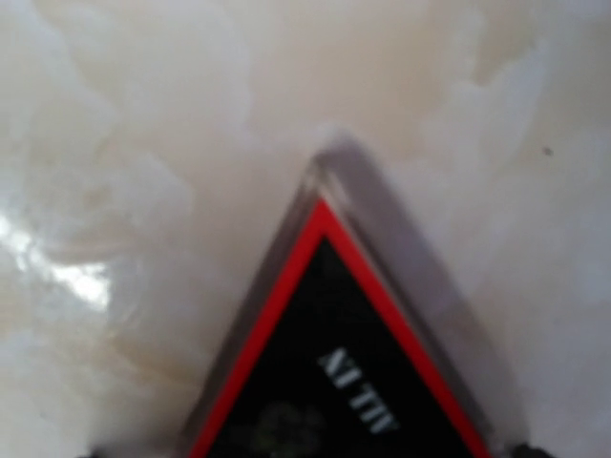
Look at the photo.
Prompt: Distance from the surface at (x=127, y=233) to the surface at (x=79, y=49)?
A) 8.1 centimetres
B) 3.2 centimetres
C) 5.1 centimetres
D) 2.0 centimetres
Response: B)

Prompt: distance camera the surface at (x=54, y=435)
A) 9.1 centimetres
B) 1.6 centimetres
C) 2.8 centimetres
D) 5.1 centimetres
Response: A)

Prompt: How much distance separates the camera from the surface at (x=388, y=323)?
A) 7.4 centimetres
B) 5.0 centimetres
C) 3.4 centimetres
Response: A)

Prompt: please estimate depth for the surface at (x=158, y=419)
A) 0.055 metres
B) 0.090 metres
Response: B)

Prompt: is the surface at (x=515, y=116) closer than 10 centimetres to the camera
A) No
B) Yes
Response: B)

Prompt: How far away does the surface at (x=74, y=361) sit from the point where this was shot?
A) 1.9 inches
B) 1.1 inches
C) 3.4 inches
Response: C)

